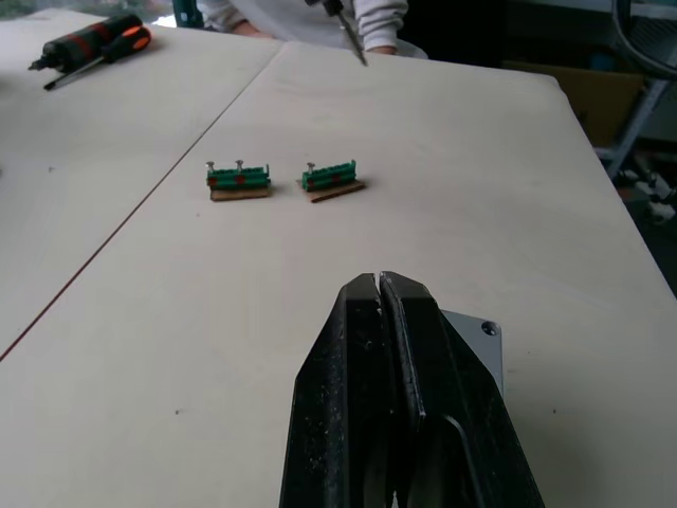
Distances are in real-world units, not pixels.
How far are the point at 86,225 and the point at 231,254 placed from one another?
0.354 ft

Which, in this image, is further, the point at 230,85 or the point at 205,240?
the point at 230,85

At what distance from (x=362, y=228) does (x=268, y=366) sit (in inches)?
5.08

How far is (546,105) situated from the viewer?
0.491 metres

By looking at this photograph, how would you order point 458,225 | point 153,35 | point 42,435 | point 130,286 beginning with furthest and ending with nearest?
point 153,35, point 458,225, point 130,286, point 42,435

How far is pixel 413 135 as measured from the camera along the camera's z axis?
0.409m

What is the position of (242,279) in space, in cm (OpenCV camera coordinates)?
(-6.0, 1.7, 26.3)

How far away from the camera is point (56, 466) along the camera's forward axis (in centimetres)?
17.9

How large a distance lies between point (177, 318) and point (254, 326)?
0.148 feet

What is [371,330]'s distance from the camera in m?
0.071

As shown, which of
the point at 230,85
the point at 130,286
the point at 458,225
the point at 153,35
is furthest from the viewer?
the point at 153,35

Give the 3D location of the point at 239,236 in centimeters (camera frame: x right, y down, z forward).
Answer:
(-6.9, -1.1, 29.2)

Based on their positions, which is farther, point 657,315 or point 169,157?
point 169,157

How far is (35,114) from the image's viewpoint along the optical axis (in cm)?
40.0

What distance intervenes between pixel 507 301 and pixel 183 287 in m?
0.203

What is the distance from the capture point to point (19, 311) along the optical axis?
23.6cm

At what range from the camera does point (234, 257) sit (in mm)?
277

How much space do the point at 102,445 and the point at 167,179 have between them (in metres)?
0.212

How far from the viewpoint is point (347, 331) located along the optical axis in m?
0.070

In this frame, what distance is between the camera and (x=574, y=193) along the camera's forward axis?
35.6cm

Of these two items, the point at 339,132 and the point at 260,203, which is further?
the point at 339,132

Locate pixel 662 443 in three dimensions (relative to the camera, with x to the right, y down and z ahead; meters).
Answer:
(0.160, 0.094, 0.201)

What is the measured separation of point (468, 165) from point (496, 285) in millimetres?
145
